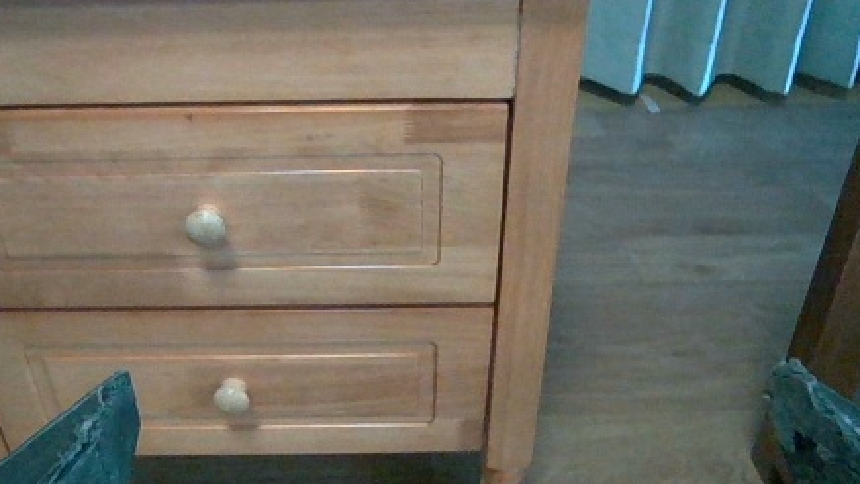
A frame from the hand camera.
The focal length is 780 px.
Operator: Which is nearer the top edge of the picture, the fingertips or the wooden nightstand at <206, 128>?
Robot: the wooden nightstand at <206, 128>
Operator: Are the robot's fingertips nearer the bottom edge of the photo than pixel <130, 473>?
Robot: no
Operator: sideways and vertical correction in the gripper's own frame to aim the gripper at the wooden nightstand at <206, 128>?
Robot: 11.5 centimetres left / 12.2 centimetres down
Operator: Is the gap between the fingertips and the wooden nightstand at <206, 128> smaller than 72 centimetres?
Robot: yes
